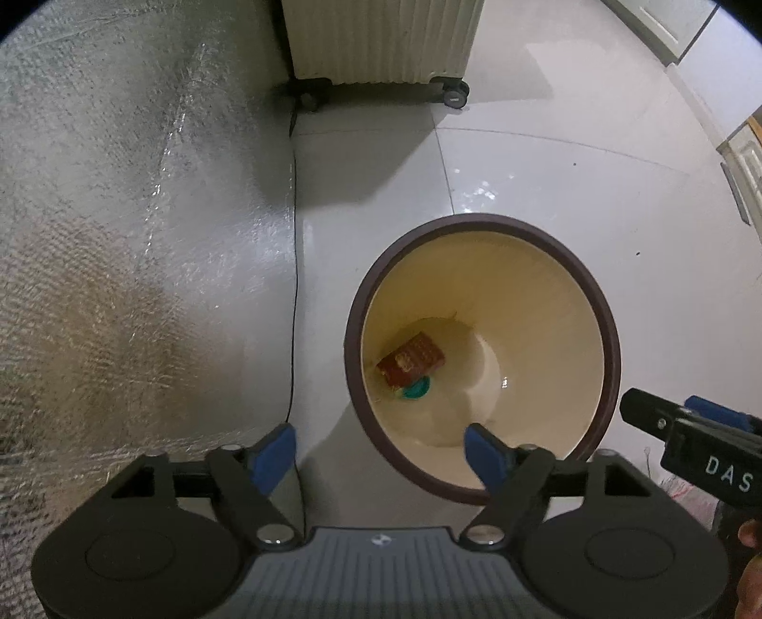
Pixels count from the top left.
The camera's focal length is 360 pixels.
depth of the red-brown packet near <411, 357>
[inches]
Maybe 19.5 in.
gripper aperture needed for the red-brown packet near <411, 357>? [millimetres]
56 mm wide.
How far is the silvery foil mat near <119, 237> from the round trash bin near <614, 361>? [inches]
Best guess: 14.7 in.
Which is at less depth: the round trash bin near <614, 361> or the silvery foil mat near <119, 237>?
That's the silvery foil mat.
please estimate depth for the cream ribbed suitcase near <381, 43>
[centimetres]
46.3 cm.
